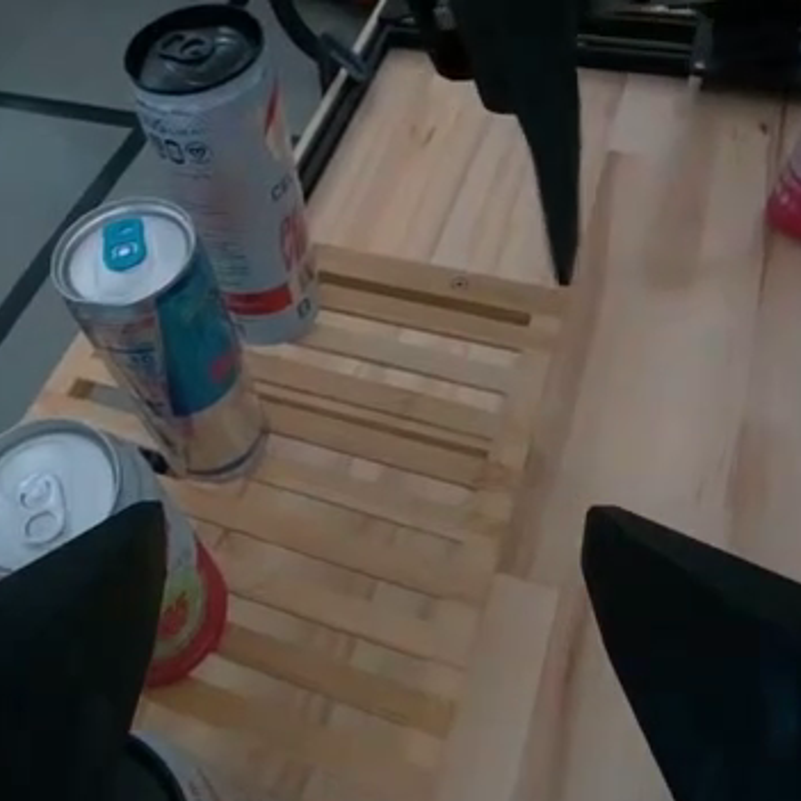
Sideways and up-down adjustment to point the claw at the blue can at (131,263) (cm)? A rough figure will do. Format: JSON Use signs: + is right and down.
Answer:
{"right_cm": -8, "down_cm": -2}
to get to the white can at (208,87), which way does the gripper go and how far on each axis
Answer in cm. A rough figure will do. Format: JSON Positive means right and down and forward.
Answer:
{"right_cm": -5, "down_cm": -8, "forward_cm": 19}
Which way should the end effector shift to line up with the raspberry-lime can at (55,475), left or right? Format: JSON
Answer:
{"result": "left"}
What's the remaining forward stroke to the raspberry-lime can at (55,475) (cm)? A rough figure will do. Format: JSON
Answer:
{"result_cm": 11}
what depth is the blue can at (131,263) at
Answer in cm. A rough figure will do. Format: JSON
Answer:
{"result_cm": 25}
